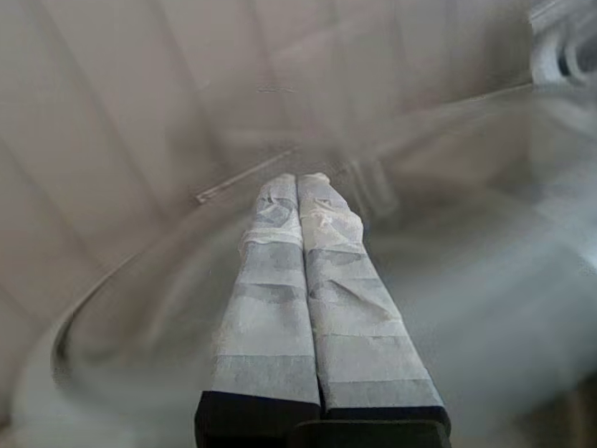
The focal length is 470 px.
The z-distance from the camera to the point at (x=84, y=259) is 400mm.
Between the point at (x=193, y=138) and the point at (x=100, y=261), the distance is 142mm.
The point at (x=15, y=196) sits 334mm from the camera.
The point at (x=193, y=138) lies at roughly 395mm from the camera.
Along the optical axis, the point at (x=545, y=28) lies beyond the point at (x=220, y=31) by 110mm.
